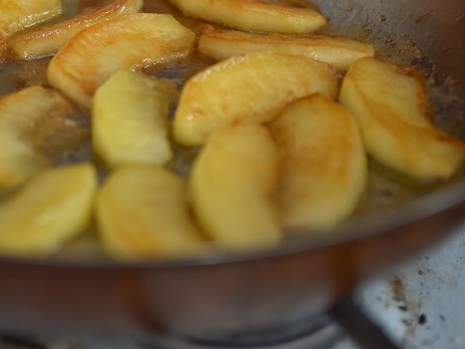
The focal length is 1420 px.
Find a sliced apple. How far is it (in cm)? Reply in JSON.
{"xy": [285, 45], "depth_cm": 43.5}
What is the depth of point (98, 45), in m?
0.438
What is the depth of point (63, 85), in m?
0.427
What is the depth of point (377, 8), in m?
0.461
